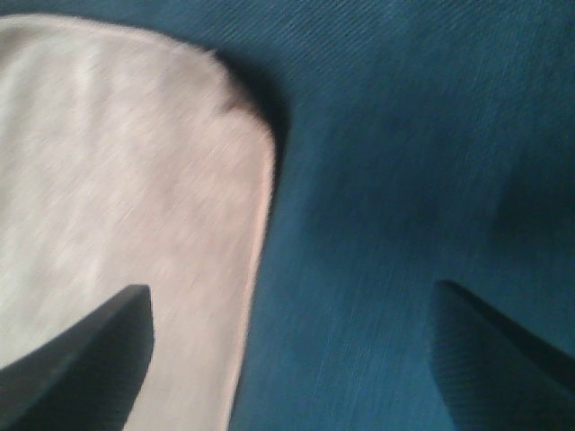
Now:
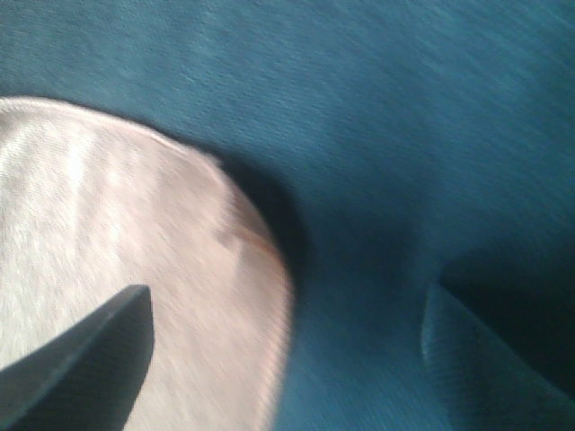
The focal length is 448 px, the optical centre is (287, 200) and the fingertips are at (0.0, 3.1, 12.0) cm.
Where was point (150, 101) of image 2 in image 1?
[153, 8]
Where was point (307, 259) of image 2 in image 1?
[287, 132]
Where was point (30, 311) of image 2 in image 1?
[43, 212]
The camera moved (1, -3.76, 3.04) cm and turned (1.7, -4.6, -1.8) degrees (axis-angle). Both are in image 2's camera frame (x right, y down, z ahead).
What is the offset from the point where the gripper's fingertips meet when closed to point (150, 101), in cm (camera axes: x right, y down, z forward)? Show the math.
Match in image 1: (153, 8)
Lens distortion: small
Without the rotation = (153, 8) rotated by (-1.7, 4.6, 1.8) degrees = (198, 24)
Parallax in y = 24 - 101 = -77 px
Pixels from centre = 24 - 200 = -176 px
Depth = (focal length · move down - pixels from centre · move ahead) / parallax = (448 · (-3.76) - (-176) · 3.04) / (-77) = (-1684.48 - (-535.04)) / (-77) = -1149.44 / (-77) = 14.9 cm
Right of the camera = (x - centre x) · depth / focal length = (150 - 287) · 14.9 / 448 = -4.6 cm
Down from the camera = (y - centre y) · depth / focal length = (101 - 200) · 14.9 / 448 = -3.3 cm
From the fingertips = (right, down, depth) - fingertips = (-4.6, -3.3, 14.9) - (0.0, 3.1, 12.0) = (-4.6, -6.4, 2.9) cm
Between the fingers? no
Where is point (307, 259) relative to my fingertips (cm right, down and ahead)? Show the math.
Match in image 1: (287, 132)
Lens distortion: small
Without the rotation = (287, 132) rotated by (-1.7, 4.6, 1.8) degrees = (325, 146)
Parallax in y = 146 - 259 = -113 px
Pixels from centre = 146 - 200 = -54 px
Depth = (focal length · move down - pixels from centre · move ahead) / parallax = (448 · (-3.76) - (-54) · 3.04) / (-113) = (-1684.48 - (-164.16)) / (-113) = -1520.32 / (-113) = 13.5 cm
Right of the camera = (x - centre x) · depth / focal length = (307 - 287) · 13.5 / 448 = 0.6 cm
Down from the camera = (y - centre y) · depth / focal length = (259 - 200) · 13.5 / 448 = 1.8 cm
From the fingertips = (right, down, depth) - fingertips = (0.6, 1.8, 13.5) - (0.0, 3.1, 12.0) = (0.6, -1.3, 1.5) cm
Between the fingers? no
